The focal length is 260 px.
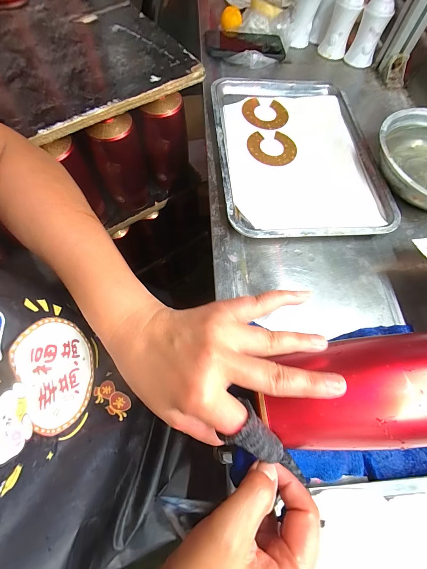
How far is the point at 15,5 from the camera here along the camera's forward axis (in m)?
0.448

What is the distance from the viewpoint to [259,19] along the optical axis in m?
0.564

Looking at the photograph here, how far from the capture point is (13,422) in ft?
0.527

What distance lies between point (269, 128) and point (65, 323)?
1.511 ft

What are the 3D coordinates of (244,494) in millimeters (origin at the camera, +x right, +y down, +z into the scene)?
(20, 135, 169)

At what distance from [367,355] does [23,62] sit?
581mm

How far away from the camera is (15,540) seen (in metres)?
0.151

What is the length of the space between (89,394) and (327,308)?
28.8 centimetres

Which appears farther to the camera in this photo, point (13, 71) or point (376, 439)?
point (13, 71)

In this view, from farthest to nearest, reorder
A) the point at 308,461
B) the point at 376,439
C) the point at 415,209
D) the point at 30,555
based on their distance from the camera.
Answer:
the point at 415,209, the point at 308,461, the point at 376,439, the point at 30,555

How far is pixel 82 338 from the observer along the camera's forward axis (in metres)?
0.241

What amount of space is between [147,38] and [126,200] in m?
0.257

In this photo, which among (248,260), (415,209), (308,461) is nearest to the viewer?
(308,461)

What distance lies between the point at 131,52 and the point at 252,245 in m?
0.350

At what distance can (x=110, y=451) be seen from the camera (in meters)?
0.208

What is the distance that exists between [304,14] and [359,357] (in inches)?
28.38

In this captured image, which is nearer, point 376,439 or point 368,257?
point 376,439

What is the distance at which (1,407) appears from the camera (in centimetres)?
15.3

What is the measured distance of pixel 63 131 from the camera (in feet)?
1.097

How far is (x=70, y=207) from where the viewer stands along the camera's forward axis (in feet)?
0.759

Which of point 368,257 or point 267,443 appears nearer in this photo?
point 267,443

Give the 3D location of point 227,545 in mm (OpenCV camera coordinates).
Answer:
(8, 150, 151)

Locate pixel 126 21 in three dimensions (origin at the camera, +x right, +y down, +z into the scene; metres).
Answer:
(-0.144, -0.436, 0.435)
